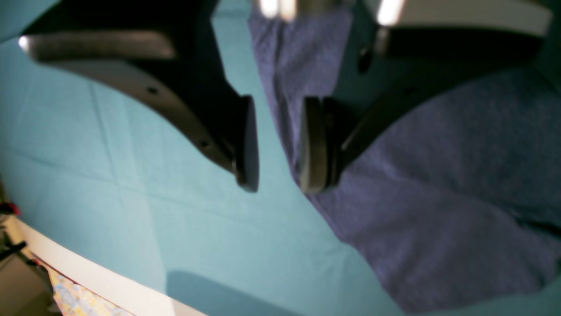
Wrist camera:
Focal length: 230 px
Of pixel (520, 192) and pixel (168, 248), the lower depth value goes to pixel (520, 192).
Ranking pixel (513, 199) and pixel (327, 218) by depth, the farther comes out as pixel (327, 218).
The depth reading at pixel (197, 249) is 378 mm.
